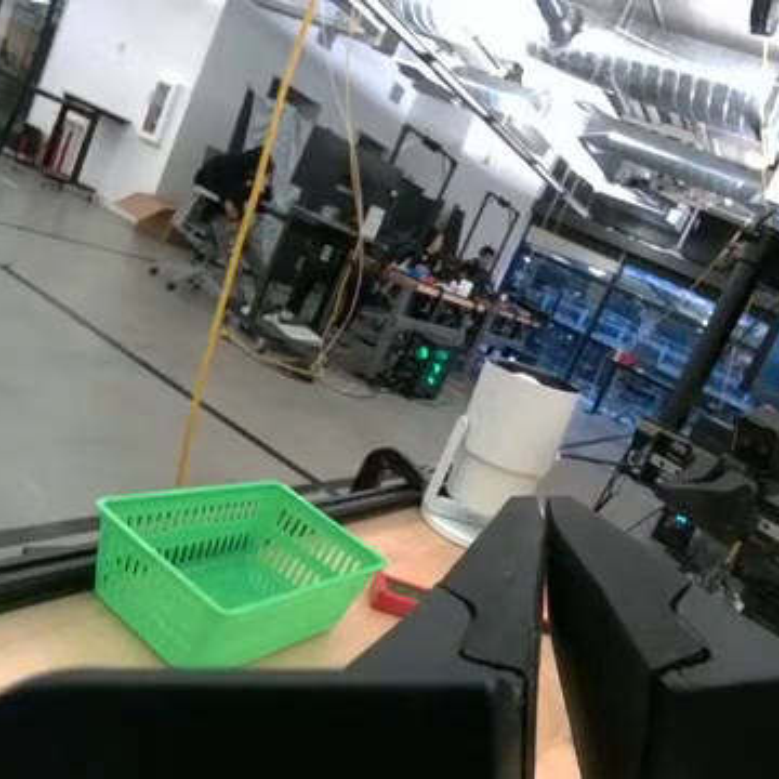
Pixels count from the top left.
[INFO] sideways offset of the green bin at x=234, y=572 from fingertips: 17 centimeters to the left
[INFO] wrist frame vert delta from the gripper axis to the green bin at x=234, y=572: 22 centimeters down
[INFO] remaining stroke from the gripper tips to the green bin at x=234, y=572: 31 centimeters
